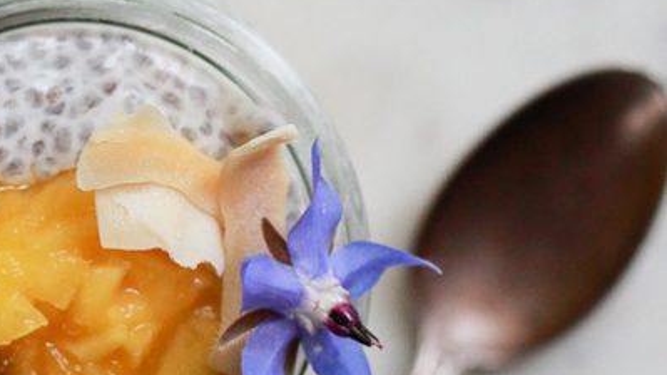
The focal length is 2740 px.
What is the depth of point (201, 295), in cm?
32.9
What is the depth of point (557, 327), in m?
0.382
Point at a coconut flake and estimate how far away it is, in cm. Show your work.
Location: (149, 159)
Edge pixels: (87, 143), (219, 178)
Size in pixels = sqrt((219 - 87)^2 + (178 - 143)^2) = 137 px
Actual size: about 1.6 cm
Depth = focal length * actual size / size in pixels = 2740 * 1.6 / 137 = 32.0 cm
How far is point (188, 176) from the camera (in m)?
0.326
